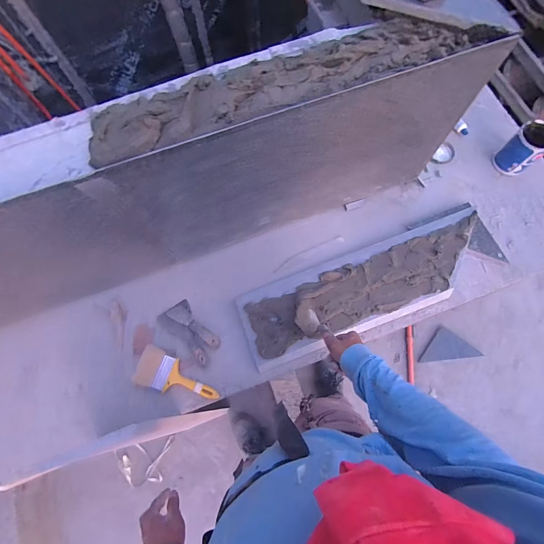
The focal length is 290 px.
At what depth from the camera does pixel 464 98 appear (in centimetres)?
62.1

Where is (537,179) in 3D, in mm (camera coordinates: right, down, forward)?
(842, -294, 915)

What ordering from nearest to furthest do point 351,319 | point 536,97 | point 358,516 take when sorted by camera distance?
1. point 358,516
2. point 351,319
3. point 536,97

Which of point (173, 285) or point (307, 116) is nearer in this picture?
point (307, 116)

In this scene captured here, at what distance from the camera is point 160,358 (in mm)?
777

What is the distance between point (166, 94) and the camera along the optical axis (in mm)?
536

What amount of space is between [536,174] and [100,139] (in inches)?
47.73

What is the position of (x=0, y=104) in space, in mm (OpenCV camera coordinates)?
(-1254, -776, 1331)

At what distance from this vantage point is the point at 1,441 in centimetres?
79.1

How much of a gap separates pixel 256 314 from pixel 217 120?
0.49m

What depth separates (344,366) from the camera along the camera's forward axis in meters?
0.54

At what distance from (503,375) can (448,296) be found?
2.777ft

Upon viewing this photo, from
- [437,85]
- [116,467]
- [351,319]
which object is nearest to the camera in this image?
[437,85]

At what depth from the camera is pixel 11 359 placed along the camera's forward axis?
826 millimetres

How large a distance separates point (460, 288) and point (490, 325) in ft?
2.45

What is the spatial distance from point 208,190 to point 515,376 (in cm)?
155.0

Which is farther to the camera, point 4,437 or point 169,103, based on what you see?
point 4,437

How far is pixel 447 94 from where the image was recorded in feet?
1.95

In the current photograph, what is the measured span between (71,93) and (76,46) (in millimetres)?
256

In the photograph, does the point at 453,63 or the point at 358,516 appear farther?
the point at 453,63

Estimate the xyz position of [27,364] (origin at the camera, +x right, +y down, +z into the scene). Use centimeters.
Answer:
(-69.9, 26.4, 82.3)

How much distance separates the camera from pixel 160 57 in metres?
1.62

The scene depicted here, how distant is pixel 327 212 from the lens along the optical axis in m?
0.92
